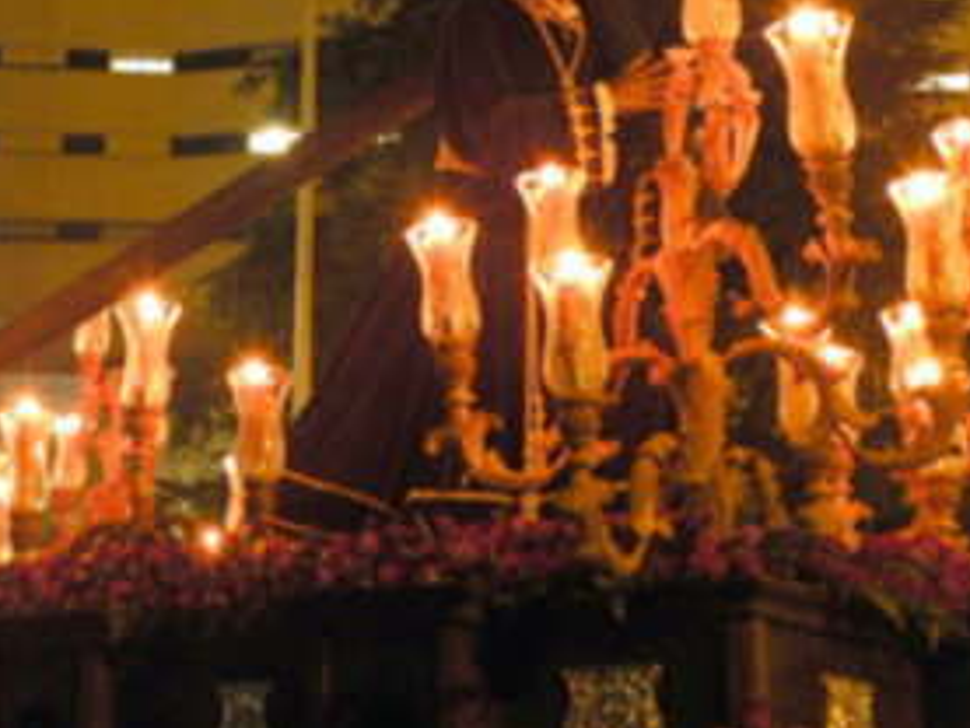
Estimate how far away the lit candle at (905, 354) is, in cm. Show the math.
Opposite edges: (897, 302), (911, 389)
Real span ≈ 23.8 cm
Span in pixels = sqrt((911 - 897)^2 + (389 - 302)^2) = 88 px
Focal length ≈ 2270 px
Distance = focal length * real span / span in pixels = 2270 * 23.8 / 88 = 613.9 cm
